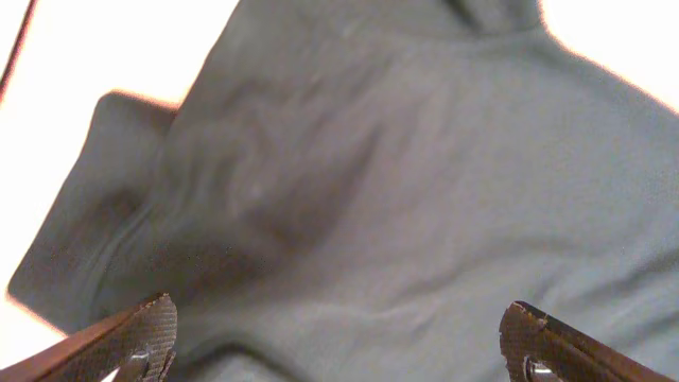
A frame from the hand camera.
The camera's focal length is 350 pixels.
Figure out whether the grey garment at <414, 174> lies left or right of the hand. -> Right.
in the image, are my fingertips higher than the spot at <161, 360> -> Yes.
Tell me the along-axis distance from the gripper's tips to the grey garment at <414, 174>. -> 163 millimeters.
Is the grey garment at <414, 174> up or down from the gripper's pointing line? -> Down.
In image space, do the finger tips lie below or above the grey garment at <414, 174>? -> Below.
